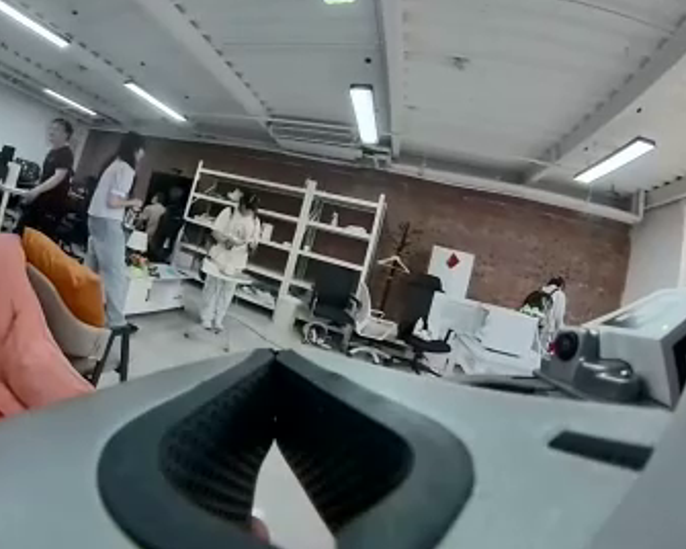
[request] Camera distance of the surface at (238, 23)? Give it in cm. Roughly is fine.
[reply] 204 cm.
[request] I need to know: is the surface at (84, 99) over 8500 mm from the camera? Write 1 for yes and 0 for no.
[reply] 0
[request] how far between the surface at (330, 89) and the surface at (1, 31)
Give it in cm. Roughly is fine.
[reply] 480 cm.
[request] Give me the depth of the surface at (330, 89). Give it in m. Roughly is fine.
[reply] 3.12 m.
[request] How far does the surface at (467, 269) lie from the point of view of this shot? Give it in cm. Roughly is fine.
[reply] 400 cm.
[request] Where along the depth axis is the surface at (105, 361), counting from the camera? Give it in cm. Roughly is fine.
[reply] 97 cm.
